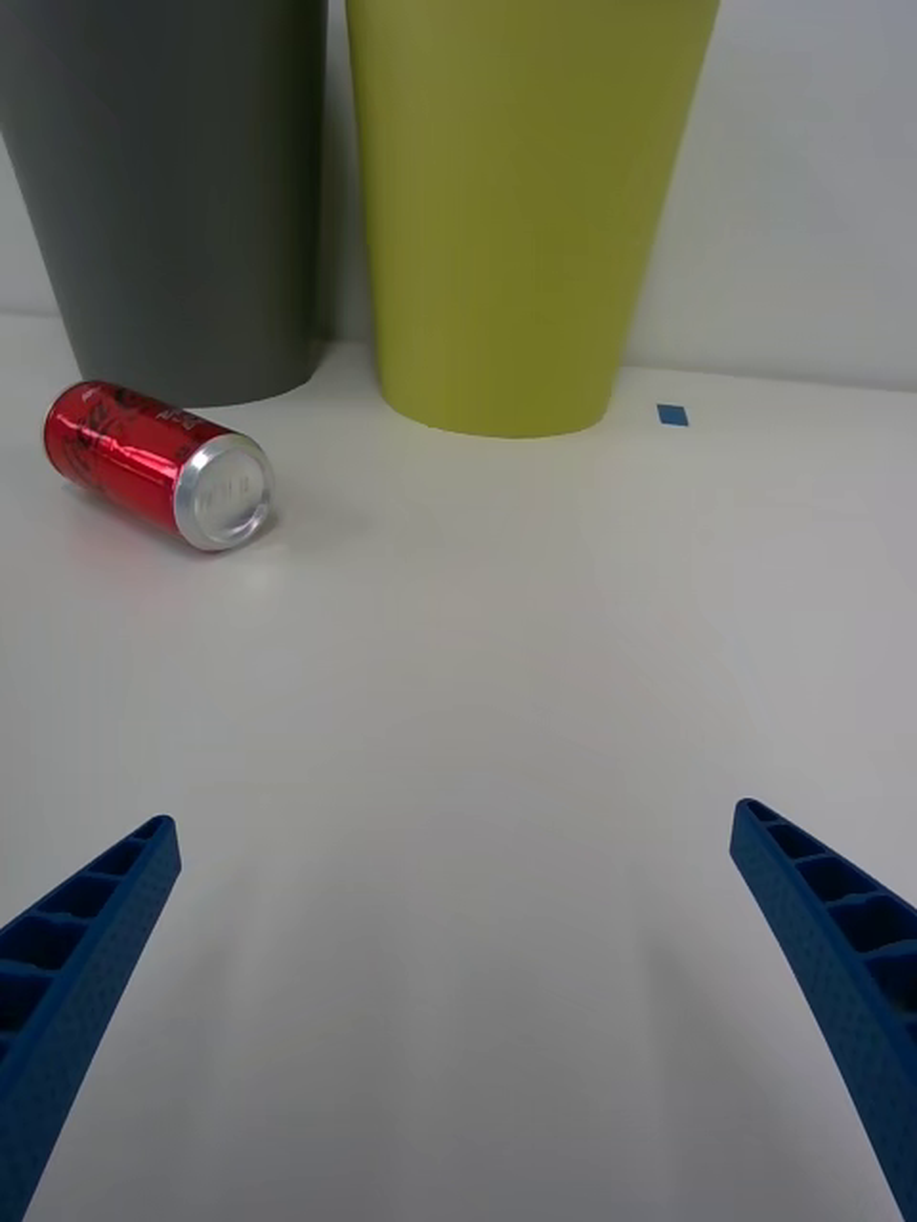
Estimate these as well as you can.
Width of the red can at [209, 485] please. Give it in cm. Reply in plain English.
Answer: Probably around 4.9 cm.
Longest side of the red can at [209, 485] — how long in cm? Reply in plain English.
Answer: That's around 11.0 cm.
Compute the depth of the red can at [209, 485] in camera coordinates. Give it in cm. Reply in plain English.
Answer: I'd estimate 30.9 cm.
